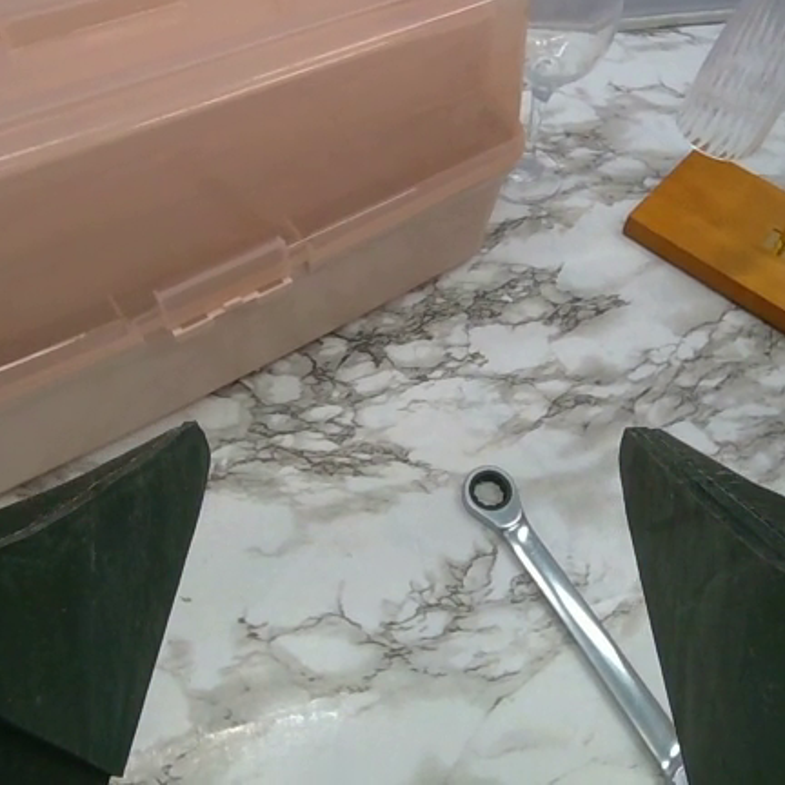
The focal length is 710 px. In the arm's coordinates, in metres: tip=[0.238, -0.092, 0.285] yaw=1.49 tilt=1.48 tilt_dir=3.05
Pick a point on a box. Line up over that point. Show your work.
Box: pixel (166, 144)
Going straight down, the gripper lands at: (381, 687)
Offset right in the image ≈ -0.105 m
Offset up in the image ≈ 0.177 m
Image right, in the arm's axes = (cos(yaw), sin(yaw)) = (cos(1.49), sin(1.49)) = (0.081, 0.997)
Image up, in the arm's axes = (-sin(yaw), cos(yaw)) = (-0.997, 0.081)
Move = offset right × image right + offset up × image up = -0.105 × (0.081, 0.997) + 0.177 × (-0.997, 0.081) = (-0.185, -0.090) m
Target = tip + move = (0.238, -0.092) + (-0.185, -0.090) = (0.053, -0.182) m
Distance to move = √((-0.185)² + (-0.090)²) = 0.206 m
Lined up before the move (within 0.02 m)? 0.206 ≥ 0.02, so no
